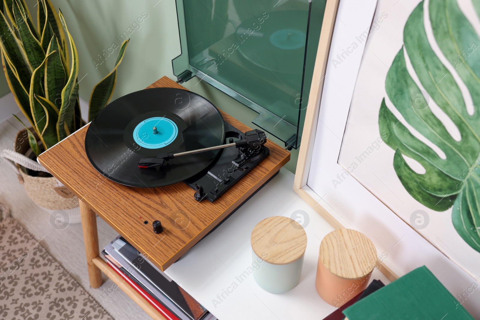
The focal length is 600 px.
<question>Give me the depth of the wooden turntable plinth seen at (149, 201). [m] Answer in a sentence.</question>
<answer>I'd estimate 1.184 m.</answer>
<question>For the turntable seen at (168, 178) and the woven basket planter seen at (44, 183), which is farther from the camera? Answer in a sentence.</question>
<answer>The woven basket planter is further.</answer>
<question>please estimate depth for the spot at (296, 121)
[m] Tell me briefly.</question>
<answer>Somewhere near 1.291 m.</answer>
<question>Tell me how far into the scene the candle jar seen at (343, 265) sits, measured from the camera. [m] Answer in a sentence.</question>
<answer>Its depth is about 1.048 m.</answer>
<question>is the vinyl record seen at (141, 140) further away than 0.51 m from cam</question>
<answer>yes</answer>
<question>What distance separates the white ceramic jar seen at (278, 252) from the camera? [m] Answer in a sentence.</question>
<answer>The white ceramic jar seen at (278, 252) sits about 1.064 m away.</answer>
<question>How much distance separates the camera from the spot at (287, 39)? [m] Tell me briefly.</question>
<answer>Roughly 1.172 m from the viewpoint.</answer>
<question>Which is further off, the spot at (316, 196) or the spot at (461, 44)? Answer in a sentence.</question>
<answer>The spot at (316, 196), it's more distant.</answer>
